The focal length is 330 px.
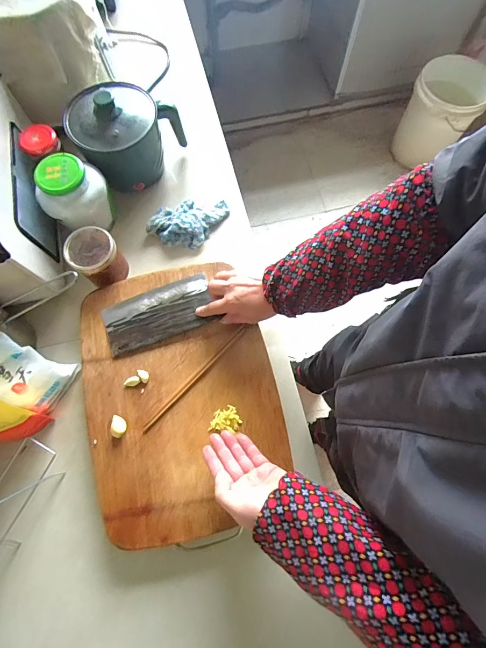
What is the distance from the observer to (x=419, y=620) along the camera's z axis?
267 mm

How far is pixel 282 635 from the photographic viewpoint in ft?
1.74

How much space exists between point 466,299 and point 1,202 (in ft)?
2.19

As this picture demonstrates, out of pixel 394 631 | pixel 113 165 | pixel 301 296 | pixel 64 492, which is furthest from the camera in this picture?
pixel 113 165

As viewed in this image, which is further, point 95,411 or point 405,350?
point 95,411

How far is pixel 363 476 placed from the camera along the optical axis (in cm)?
36.3

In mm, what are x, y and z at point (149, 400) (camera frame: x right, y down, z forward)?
(-153, 124, 533)

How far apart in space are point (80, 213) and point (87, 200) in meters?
0.03

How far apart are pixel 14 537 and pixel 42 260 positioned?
0.44 metres

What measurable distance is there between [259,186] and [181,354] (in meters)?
1.29

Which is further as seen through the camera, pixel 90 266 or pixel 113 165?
pixel 113 165

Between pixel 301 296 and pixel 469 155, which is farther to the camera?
pixel 301 296

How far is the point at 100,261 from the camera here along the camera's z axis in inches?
21.75

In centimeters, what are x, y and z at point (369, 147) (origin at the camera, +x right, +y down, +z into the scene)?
(68.3, -95.6, 176.5)

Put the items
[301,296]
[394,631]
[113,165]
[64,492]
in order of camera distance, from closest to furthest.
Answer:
1. [394,631]
2. [301,296]
3. [64,492]
4. [113,165]

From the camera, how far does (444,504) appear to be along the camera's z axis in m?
0.22

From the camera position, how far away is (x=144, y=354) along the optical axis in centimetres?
55.6

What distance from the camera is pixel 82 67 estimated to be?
2.050 ft

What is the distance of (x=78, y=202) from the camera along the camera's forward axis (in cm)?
57.3

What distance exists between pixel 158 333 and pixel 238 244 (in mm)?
1115

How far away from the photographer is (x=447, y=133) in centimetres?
151.1

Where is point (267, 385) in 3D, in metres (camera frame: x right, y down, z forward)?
(0.041, 0.102, 0.542)

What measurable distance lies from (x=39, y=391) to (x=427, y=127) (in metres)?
1.84
